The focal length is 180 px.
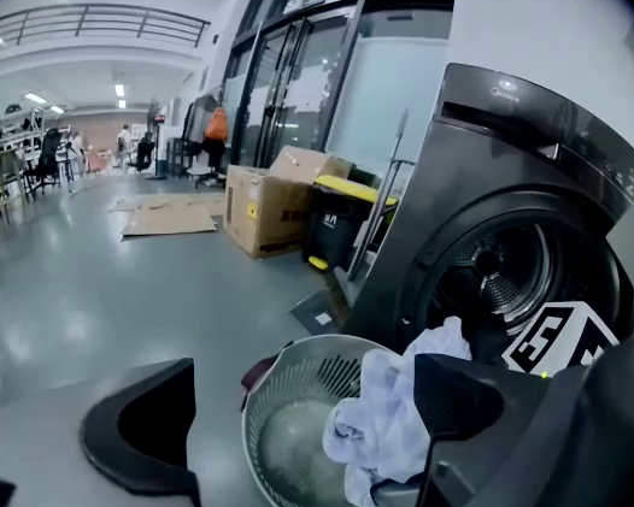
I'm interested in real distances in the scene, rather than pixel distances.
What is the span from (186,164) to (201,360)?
407.5cm

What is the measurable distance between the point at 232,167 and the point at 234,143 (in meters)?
1.817

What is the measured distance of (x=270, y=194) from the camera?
0.923m

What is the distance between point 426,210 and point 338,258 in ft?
2.471

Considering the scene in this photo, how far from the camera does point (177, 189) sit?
78.58 inches

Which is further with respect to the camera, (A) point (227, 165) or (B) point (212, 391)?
(A) point (227, 165)

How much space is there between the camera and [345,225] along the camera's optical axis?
37.13 inches

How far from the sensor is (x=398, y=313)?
1.114 ft

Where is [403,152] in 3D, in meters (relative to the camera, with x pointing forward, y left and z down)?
(1.251, -0.657, -0.773)

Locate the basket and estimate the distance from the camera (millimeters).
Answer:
(275, 387), 297 millimeters

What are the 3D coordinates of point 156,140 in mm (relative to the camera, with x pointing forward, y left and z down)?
(2560, 3123, -2362)

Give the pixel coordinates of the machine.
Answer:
(491, 157)

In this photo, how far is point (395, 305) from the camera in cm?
33.6

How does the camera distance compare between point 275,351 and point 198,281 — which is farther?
point 198,281

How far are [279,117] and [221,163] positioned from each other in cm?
148.0

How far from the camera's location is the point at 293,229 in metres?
1.180

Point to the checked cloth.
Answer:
[391,438]

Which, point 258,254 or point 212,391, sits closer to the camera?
point 212,391

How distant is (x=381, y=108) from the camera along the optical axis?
1.251 metres

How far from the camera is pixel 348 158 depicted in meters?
1.531
